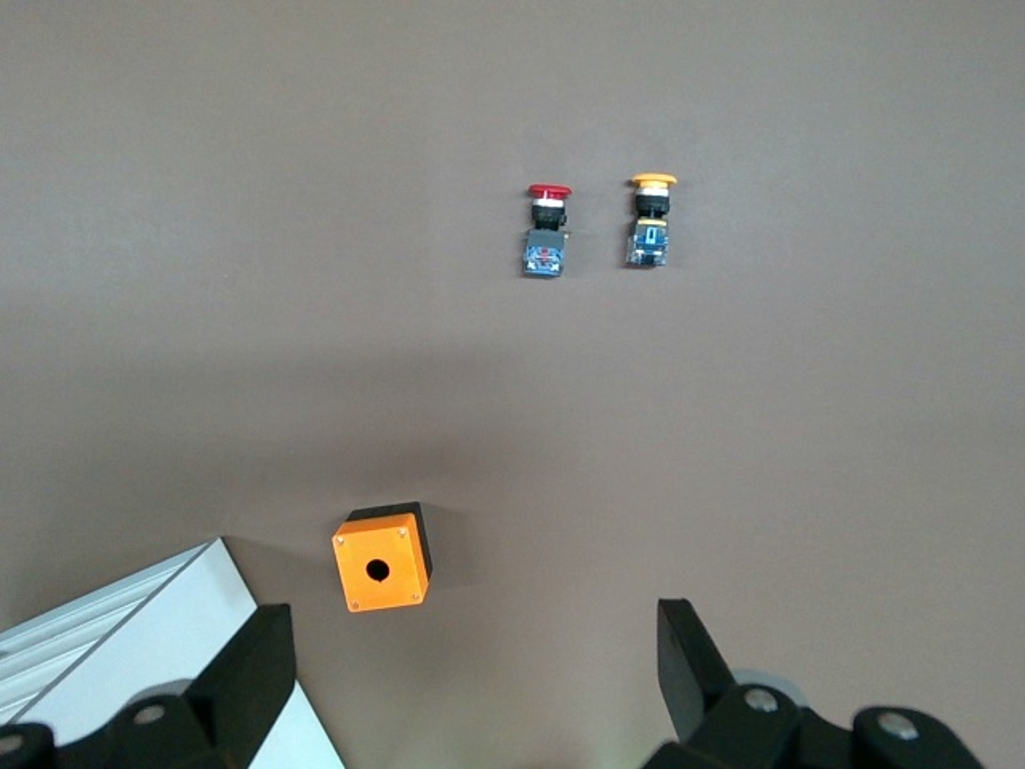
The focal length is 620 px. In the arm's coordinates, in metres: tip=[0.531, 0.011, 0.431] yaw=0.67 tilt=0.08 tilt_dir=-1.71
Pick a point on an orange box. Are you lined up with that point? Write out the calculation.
Orange box: pixel (381, 553)
Where the gripper would land: (526, 371)
Offset right in the picture ≈ -0.132 m
Offset up in the picture ≈ -0.159 m
Picture right, in the arm's axes = (cos(yaw), sin(yaw)) = (cos(0.67), sin(0.67)) = (0.784, 0.621)
Picture up, in the arm's axes = (-sin(yaw), cos(yaw)) = (-0.621, 0.784)
Move = offset right · picture right + offset up · picture up = -0.132 · (0.784, 0.621) + (-0.159) · (-0.621, 0.784) = (-0.005, -0.207) m
Target = tip + move = (0.531, 0.011) + (-0.005, -0.207) = (0.526, -0.196) m
Length of the move = √((-0.005)² + (-0.207)²) = 0.207 m
Lined up (within 0.02 m)? 0.207 ≥ 0.02, so no
